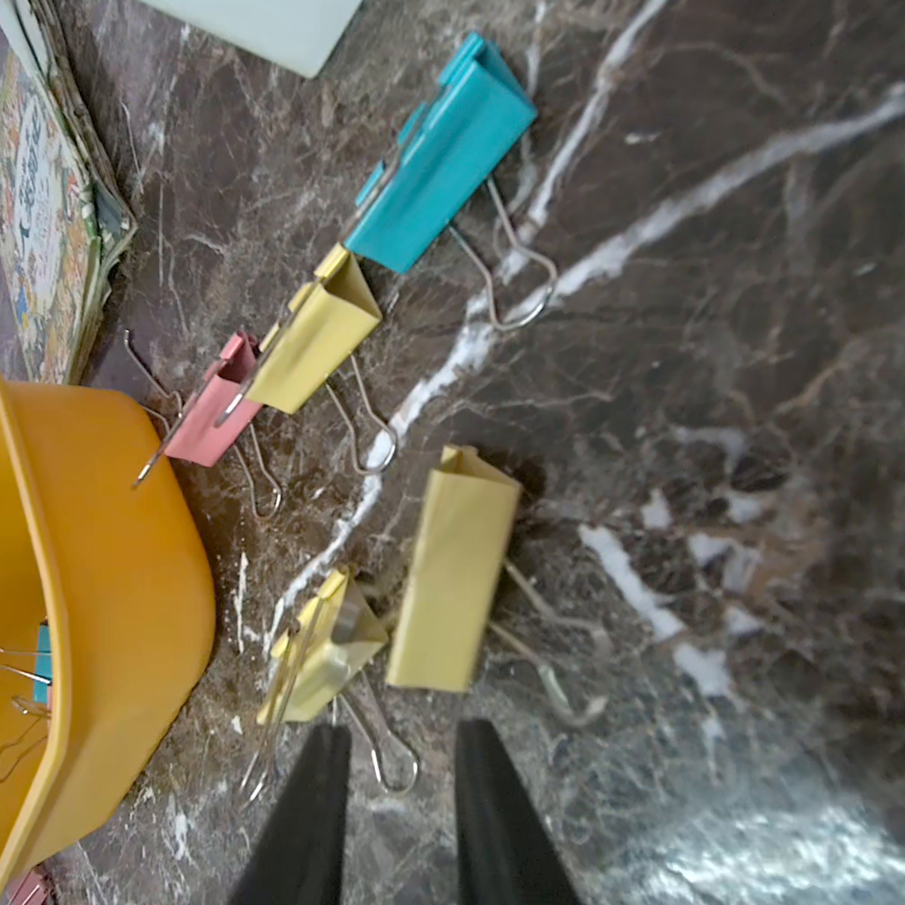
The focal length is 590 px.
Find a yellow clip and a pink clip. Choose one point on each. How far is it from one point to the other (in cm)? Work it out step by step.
Yellow clip: pixel (471, 500), depth ≈ 13.6 cm
Pink clip: pixel (201, 438), depth ≈ 22.5 cm
Difference in the image plane ≈ 9.1 cm
Depth difference = 22.5 − 13.6 = 8.9 cm
Distance = √(difference in the image plane² + depth difference²) = √(9.1² + 8.9²) = 12.7 cm
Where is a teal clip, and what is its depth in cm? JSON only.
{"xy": [460, 135], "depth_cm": 13.4}
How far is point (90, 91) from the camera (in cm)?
32.7
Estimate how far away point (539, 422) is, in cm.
14.0
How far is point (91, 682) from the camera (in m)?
0.197
